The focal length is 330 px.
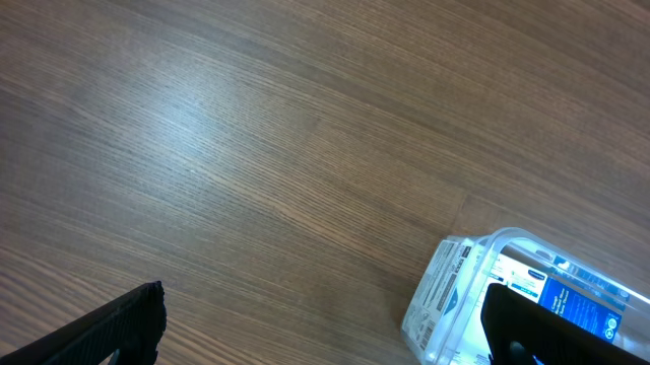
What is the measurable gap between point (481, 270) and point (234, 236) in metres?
0.203

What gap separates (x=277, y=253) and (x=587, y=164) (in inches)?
13.06

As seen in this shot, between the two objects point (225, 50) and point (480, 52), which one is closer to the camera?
point (225, 50)

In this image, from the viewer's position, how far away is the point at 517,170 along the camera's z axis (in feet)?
1.092

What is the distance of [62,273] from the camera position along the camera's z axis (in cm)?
28.1

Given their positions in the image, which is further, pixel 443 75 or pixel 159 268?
pixel 443 75

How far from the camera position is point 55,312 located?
0.278 meters

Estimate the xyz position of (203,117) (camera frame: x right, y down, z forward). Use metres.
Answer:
(-0.113, -0.061, 0.304)

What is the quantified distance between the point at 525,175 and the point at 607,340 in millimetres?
162

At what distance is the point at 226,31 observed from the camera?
0.313 metres

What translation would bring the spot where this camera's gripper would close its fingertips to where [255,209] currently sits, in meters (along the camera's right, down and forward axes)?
(-0.064, -0.010, 0.207)

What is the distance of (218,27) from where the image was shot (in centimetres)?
31.2

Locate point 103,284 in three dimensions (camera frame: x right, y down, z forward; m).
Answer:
(-0.194, 0.088, 0.283)

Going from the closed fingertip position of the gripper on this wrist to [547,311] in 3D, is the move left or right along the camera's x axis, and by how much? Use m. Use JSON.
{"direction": "right", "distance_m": 0.051}

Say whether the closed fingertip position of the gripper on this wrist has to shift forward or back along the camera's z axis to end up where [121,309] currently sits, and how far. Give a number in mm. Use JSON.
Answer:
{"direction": "back", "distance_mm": 19}

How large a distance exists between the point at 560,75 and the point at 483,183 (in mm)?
148

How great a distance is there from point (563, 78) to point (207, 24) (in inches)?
14.52

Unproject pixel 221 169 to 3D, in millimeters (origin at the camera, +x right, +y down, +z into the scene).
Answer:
(-95, -12, 302)

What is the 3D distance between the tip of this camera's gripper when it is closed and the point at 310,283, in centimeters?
21.5

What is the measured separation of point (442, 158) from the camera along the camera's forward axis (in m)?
0.325

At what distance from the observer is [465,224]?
1.057 ft

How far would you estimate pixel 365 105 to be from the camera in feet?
1.053

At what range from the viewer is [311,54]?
0.320m

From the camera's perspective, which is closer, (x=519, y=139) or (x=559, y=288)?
(x=559, y=288)

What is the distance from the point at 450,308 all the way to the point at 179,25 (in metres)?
0.337
